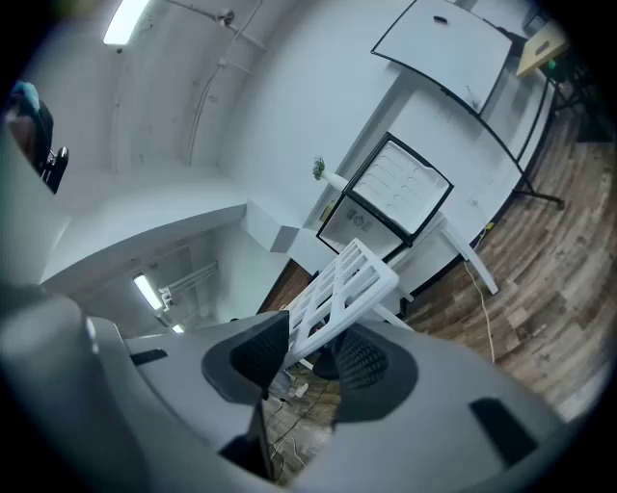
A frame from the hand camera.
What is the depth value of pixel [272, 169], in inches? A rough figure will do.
55 in
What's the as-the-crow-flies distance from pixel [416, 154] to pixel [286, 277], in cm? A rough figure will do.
197 cm
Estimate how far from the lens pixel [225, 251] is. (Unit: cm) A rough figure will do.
238 cm
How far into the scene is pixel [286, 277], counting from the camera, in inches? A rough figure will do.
81 in
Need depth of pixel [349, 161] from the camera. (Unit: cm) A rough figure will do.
114 cm
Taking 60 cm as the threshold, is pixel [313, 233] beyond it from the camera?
Yes
